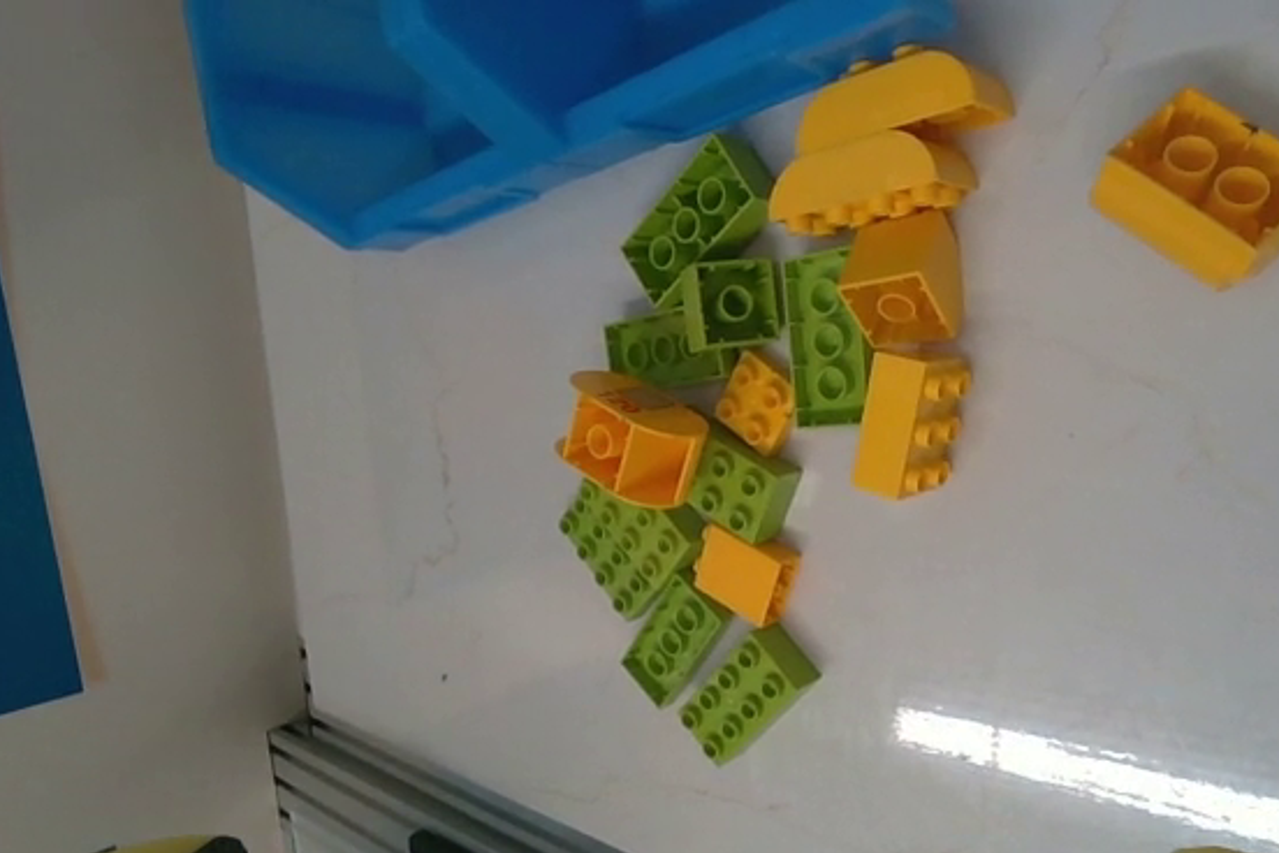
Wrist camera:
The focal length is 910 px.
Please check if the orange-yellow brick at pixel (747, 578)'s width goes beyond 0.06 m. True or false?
false

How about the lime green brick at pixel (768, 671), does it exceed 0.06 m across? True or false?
false

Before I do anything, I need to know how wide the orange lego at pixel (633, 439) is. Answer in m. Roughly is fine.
0.05 m

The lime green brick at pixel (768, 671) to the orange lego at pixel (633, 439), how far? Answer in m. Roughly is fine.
0.11 m

